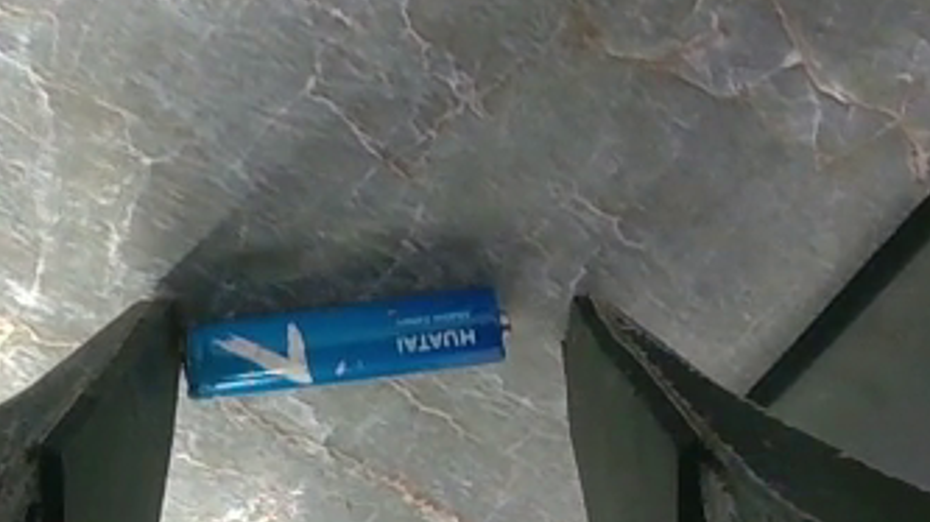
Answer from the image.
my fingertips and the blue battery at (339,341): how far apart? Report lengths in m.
Around 0.007 m
